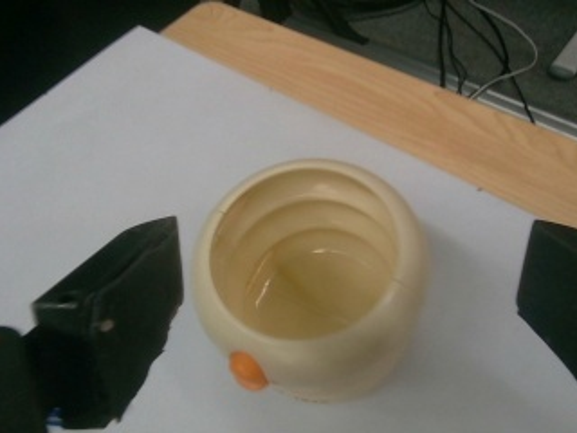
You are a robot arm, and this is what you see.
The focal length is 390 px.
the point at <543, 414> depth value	0.197 m
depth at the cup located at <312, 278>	0.247 m
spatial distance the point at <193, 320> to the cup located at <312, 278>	0.082 m
